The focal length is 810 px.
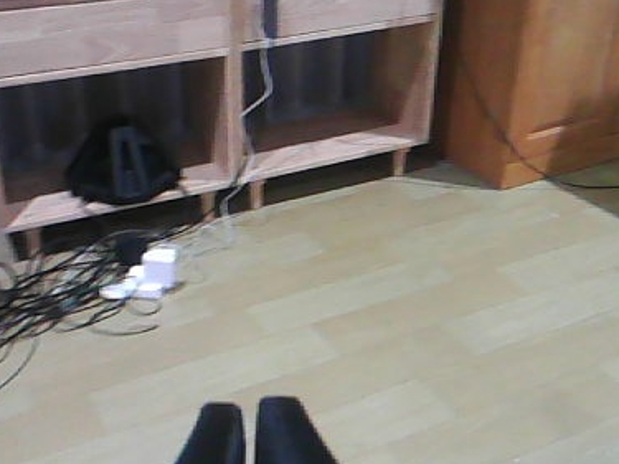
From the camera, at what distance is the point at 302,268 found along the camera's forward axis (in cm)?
190.2

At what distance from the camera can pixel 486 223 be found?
2.101 metres

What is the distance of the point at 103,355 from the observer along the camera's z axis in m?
1.592

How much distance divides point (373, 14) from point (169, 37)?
21.03 inches

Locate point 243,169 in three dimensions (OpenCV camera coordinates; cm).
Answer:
(-17.1, -16.2, 210.2)

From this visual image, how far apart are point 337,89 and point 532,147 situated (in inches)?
24.28

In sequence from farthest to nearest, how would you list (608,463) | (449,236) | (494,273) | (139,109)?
(139,109) → (449,236) → (494,273) → (608,463)

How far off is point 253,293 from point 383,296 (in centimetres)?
28.7

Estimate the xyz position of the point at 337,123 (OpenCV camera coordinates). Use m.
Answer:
(0.081, -0.317, 2.397)

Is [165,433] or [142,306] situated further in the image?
[142,306]

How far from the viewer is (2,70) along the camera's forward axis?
5.476ft

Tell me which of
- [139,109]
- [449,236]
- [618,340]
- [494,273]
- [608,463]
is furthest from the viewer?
[139,109]

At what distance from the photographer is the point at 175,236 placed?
2.015 m

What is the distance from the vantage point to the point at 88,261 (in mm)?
1886

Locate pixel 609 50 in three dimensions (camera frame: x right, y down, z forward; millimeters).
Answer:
(795, -482, 2257)

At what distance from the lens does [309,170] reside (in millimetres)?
2361

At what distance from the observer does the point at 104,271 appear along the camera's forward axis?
6.032ft

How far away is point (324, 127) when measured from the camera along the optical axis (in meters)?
2.370

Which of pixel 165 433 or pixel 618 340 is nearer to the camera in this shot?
pixel 165 433

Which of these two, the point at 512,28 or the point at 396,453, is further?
the point at 512,28

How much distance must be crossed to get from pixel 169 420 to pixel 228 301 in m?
0.397

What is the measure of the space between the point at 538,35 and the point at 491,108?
9.03 inches

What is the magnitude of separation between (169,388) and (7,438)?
29.9 centimetres
